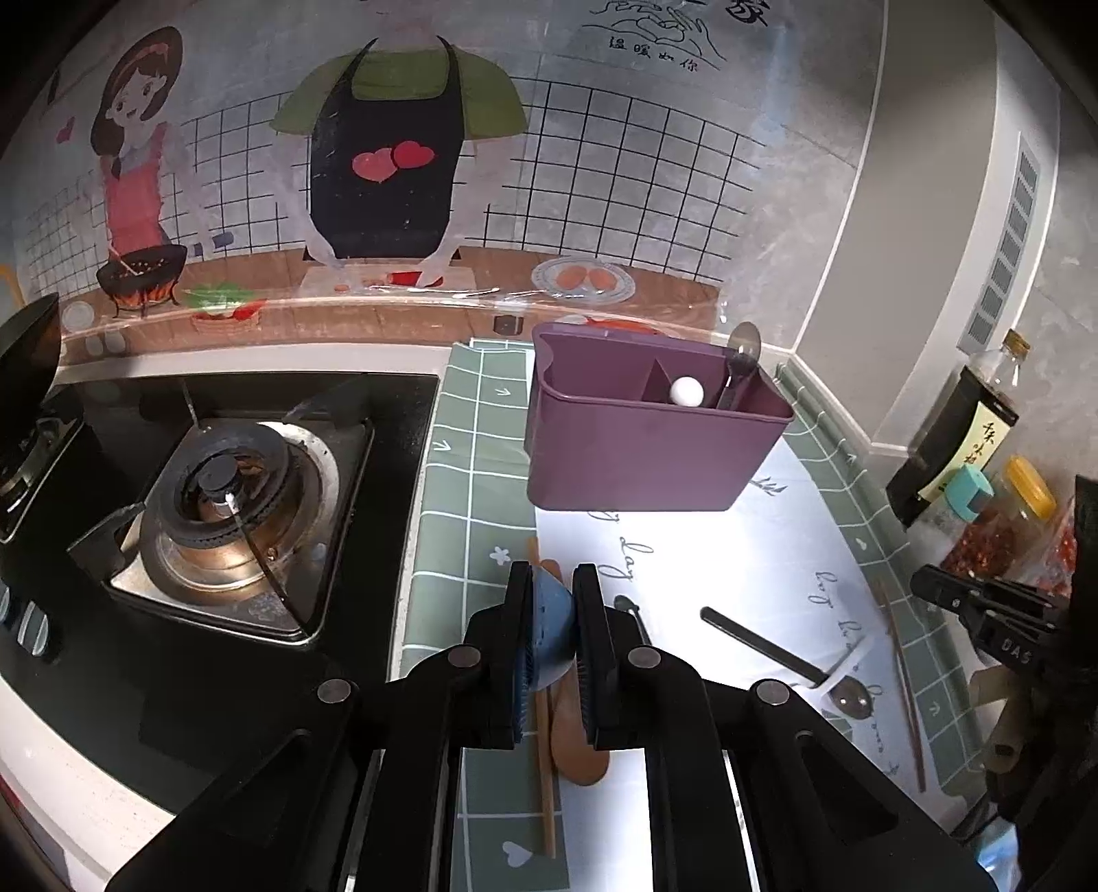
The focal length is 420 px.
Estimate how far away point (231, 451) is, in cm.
25.2
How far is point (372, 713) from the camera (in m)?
0.064
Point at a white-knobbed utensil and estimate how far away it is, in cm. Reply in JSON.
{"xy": [687, 393], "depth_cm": 25.0}
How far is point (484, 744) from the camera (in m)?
0.065
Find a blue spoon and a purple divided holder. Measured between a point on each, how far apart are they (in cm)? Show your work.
Blue spoon: pixel (550, 621), depth ≈ 10.6 cm
Purple divided holder: pixel (646, 440), depth ≈ 26.6 cm
Difference across the image ≈ 8.4 cm
Depth difference = 26.6 - 10.6 = 16.0 cm
Total distance = √(difference across the image² + depth difference²) = √(8.4² + 16.0²) = 18.1 cm
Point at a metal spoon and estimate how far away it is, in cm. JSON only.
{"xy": [742, 357], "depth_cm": 31.2}
